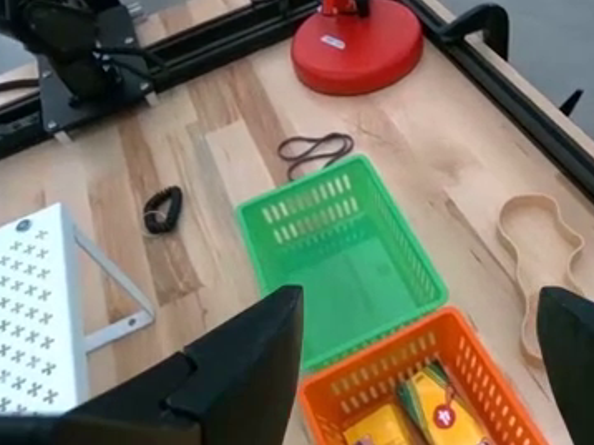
In gripper-forward terms, how far away is the green tray at pixel <345, 254> from the tips? Answer in mm.
314

lateral offset of the green tray at pixel <345, 254> from the gripper fingers? Answer in mm.
32 left

